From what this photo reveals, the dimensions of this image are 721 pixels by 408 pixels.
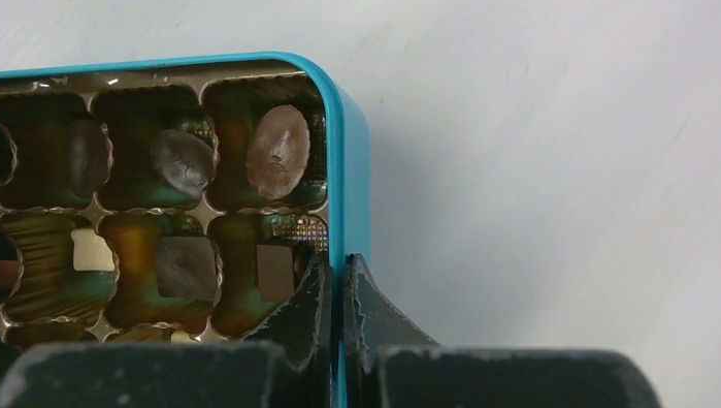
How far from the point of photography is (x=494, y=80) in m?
0.243

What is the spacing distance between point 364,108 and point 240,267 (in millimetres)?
110

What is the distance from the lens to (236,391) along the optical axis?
3.2 centimetres

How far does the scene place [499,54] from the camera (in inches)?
9.60

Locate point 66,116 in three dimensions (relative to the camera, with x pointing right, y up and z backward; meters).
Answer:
(-0.116, 0.035, -0.171)

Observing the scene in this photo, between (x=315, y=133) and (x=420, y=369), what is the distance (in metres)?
0.140

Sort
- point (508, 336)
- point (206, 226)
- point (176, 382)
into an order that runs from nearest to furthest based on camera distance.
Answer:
1. point (176, 382)
2. point (206, 226)
3. point (508, 336)

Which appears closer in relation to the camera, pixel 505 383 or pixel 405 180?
pixel 505 383

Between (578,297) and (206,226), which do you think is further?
(578,297)

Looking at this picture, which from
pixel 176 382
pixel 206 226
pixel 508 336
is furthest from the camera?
pixel 508 336

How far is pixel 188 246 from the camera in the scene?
176 millimetres

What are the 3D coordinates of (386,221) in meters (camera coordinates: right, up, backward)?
(0.013, -0.009, -0.236)

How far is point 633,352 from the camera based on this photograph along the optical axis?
236 millimetres

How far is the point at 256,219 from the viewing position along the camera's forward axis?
175 mm

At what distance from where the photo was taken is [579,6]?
0.247 metres

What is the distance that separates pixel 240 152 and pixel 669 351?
9.41 inches

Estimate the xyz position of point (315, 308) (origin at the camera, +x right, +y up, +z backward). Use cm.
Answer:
(-1.0, -2.2, -9.5)

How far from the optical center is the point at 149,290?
18.4cm

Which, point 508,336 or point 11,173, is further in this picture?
point 508,336

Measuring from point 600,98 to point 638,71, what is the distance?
1.02 inches

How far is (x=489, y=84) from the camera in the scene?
0.243 metres

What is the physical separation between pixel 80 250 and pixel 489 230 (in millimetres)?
196

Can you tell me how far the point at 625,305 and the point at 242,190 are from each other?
205mm
